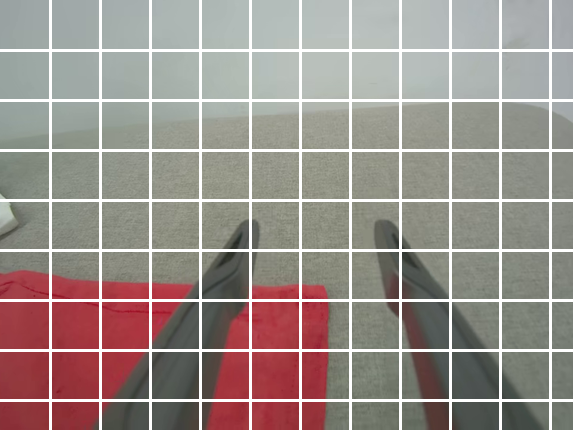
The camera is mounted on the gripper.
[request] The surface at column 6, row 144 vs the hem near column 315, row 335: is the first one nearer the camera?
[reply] No
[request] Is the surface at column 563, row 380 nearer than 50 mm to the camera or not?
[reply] No
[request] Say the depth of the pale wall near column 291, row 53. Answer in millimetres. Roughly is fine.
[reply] 471
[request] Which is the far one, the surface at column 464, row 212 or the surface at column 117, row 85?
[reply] surface at column 117, row 85
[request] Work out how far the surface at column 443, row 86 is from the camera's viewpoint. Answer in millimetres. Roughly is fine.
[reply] 482
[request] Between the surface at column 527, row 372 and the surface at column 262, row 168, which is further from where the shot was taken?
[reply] surface at column 262, row 168
